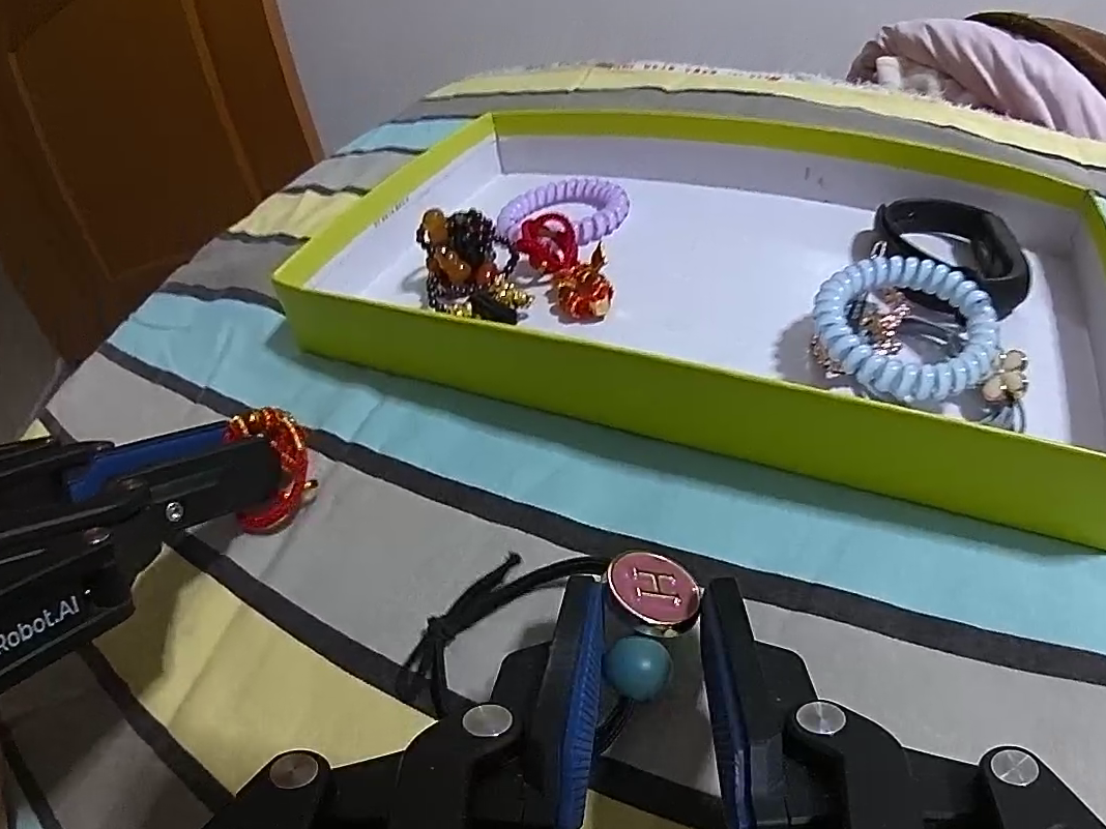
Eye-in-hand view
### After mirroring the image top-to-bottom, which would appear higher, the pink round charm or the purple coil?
the pink round charm

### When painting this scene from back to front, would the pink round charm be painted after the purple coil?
yes

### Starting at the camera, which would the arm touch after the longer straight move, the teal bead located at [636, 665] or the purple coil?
the purple coil

